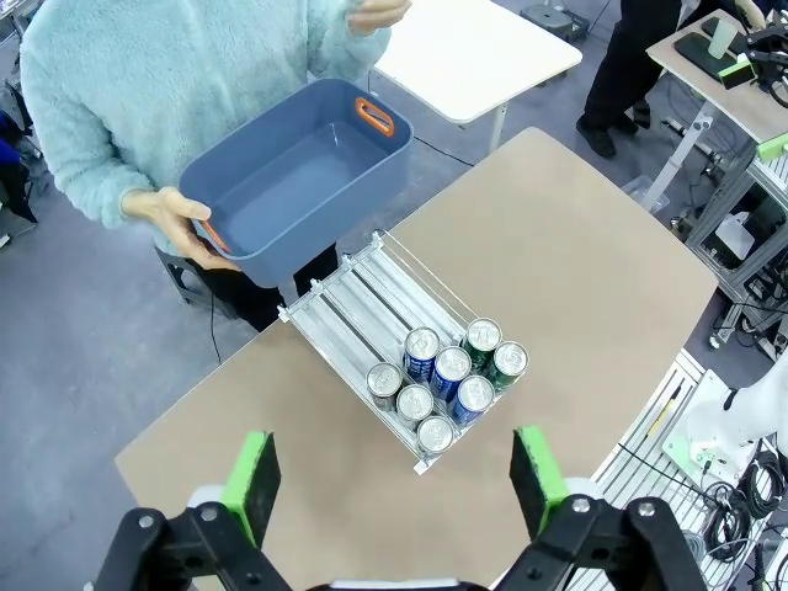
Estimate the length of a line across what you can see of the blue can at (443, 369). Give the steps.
Actual span ≈ 4.5 cm
Edge pixels: (434, 363), (461, 381)
Span in pixels = √((461 − 434)² + (381 − 363)²) = 32 px
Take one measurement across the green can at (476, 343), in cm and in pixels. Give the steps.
Actual span ≈ 4.7 cm
Edge pixels: (464, 337), (493, 351)
Span in pixels = √((493 − 464)² + (351 − 337)²) = 32 px
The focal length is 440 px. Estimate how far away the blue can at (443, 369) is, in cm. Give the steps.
Distance = focal length × actual span ÷ span in pixels = 440 × 4.5 ÷ 32 = 61.9 cm
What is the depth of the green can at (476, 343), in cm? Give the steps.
Distance = focal length × actual span ÷ span in pixels = 440 × 4.7 ÷ 32 = 64.6 cm
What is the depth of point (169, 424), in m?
0.71
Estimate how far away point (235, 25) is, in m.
0.52
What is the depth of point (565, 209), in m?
0.90
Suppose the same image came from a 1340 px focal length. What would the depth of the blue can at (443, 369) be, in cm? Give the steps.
Distance = focal length × actual span ÷ span in pixels = 1340 × 4.5 ÷ 32 = 188.4 cm
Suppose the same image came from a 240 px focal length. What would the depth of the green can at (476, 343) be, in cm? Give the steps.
Distance = focal length × actual span ÷ span in pixels = 240 × 4.7 ÷ 32 = 35.2 cm
